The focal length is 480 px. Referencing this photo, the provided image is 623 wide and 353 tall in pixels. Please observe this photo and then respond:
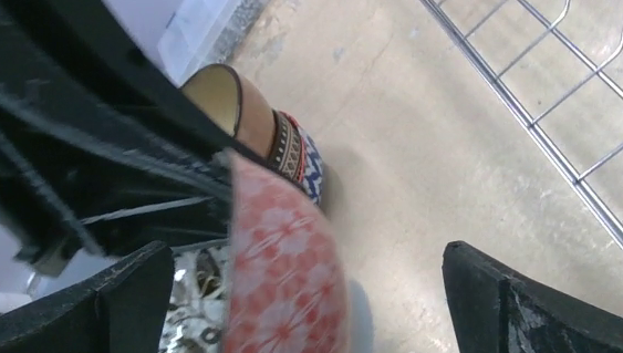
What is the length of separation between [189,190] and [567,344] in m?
0.123

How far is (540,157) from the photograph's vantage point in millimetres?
278

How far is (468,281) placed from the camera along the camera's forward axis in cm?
12.5

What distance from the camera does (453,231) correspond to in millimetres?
303

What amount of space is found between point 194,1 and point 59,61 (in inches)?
20.78

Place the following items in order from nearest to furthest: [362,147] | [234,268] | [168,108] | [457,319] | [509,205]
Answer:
[234,268], [457,319], [168,108], [509,205], [362,147]

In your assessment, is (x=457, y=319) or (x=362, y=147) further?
(x=362, y=147)

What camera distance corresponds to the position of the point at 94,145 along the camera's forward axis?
146mm

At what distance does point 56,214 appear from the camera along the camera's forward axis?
6.59 inches

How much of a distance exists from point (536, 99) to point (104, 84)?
0.800ft

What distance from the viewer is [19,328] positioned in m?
0.080

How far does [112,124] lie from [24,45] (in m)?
0.032

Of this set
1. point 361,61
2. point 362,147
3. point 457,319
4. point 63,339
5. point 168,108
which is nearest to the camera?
point 63,339

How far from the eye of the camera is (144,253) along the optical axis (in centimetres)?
12.9

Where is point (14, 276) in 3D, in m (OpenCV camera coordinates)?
(-0.557, 0.187, 0.889)

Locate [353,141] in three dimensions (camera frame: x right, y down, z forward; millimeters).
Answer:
(34, -29, 397)

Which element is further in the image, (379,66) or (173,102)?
(379,66)

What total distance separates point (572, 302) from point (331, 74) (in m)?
0.375

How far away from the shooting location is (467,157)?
0.313m

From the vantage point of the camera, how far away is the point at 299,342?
0.107 metres

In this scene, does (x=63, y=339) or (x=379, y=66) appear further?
(x=379, y=66)

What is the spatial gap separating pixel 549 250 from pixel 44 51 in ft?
0.821

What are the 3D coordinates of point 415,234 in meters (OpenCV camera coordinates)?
(0.070, 0.039, 0.324)
